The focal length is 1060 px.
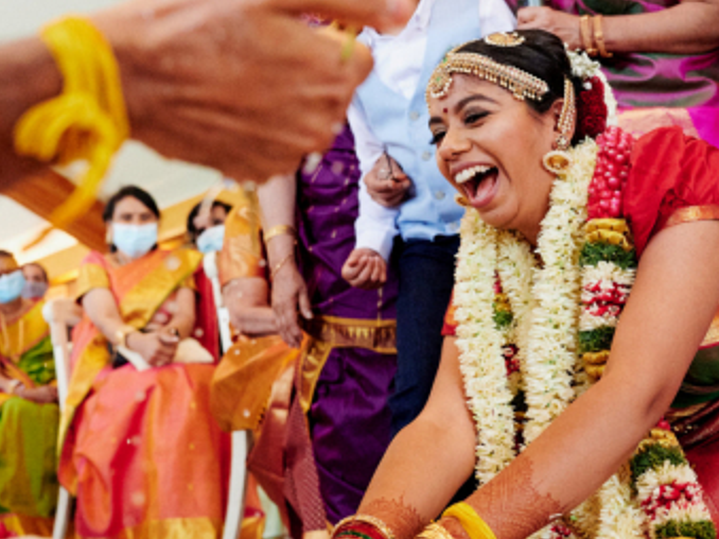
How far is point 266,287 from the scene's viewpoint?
461 cm

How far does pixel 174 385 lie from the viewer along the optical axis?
4923mm

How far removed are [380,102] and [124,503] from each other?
269 centimetres

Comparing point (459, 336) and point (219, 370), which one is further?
point (219, 370)

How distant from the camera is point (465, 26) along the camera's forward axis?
272cm

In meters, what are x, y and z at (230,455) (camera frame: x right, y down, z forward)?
(-0.58, 0.84, 4.79)

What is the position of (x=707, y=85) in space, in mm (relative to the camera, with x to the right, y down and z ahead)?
(862, -455, 2583)

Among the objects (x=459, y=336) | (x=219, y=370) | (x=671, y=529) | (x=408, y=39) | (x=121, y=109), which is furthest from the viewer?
(x=219, y=370)

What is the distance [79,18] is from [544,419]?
53.0 inches

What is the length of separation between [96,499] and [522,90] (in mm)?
3487

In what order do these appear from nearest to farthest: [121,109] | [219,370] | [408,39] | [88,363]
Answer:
[121,109] < [408,39] < [219,370] < [88,363]

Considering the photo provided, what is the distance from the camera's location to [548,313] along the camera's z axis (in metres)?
1.97

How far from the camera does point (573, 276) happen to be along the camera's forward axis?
6.43 ft

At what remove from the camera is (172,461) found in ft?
15.5

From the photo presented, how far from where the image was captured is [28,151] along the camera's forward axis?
30.4 inches

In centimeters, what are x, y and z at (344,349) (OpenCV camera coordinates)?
(-4, 24, 320)

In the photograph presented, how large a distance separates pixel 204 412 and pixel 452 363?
2.87 m

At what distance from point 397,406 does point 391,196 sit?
560 mm

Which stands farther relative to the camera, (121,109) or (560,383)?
(560,383)

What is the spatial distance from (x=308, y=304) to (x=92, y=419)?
2130 mm

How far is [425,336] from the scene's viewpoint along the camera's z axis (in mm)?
2701

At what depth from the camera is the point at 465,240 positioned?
7.30 feet

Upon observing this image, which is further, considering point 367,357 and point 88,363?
point 88,363
